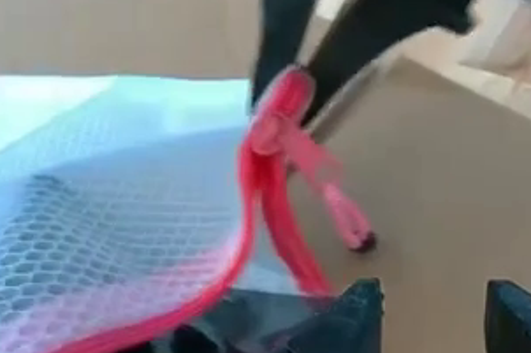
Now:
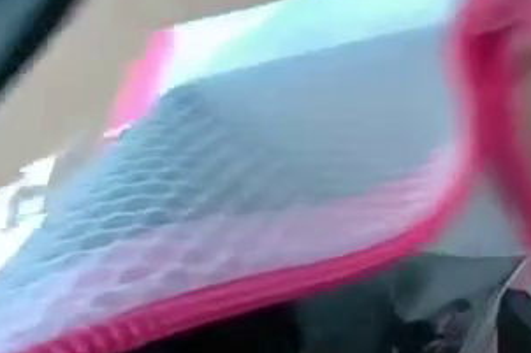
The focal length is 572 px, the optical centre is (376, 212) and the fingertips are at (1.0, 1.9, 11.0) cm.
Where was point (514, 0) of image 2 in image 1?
[280, 136]
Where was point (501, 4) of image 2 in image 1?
[272, 138]
